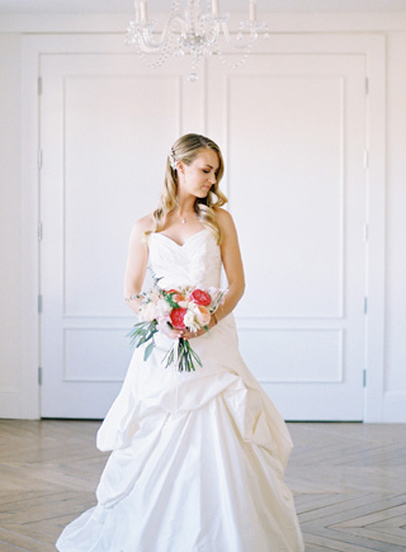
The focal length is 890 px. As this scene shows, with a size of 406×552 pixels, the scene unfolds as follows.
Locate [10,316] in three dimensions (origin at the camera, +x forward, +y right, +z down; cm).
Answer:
(623, -134, 28)

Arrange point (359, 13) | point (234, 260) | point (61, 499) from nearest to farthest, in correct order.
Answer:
point (234, 260) → point (61, 499) → point (359, 13)

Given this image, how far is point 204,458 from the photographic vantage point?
11.5 ft

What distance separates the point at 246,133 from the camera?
6.10 meters

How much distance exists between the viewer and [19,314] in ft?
20.4

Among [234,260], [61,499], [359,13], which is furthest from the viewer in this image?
[359,13]

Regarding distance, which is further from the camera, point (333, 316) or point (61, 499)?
point (333, 316)

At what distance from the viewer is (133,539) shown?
138 inches

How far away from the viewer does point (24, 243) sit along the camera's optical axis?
20.2 ft

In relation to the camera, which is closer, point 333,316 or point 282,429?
point 282,429

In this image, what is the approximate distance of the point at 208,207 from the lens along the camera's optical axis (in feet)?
12.5

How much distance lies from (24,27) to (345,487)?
3.67 m

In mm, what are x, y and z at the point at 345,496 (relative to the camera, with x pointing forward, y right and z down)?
(4695, 739, 1141)

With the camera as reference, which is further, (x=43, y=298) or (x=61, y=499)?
(x=43, y=298)

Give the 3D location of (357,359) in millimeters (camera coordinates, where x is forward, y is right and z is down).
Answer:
(6237, 1068, 579)

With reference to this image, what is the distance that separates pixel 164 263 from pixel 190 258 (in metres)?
0.12

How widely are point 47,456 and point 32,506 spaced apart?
91 centimetres

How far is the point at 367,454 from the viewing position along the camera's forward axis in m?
5.49

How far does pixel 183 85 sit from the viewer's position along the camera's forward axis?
6.08 m

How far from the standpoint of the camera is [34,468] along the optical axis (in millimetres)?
5175

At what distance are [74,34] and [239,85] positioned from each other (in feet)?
3.90

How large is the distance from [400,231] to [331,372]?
1.08 meters

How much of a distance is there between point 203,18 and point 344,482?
2583mm
